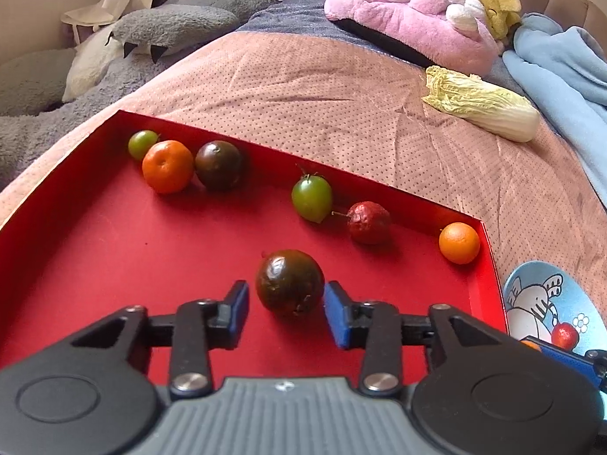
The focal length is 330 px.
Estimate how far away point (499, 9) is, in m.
0.833
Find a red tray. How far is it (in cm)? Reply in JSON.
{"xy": [92, 243], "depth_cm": 19.3}
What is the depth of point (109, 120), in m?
0.237
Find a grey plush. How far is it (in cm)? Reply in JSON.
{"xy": [29, 83], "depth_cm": 62.6}
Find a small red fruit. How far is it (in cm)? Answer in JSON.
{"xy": [370, 221], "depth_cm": 22.8}
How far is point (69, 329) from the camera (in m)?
0.151
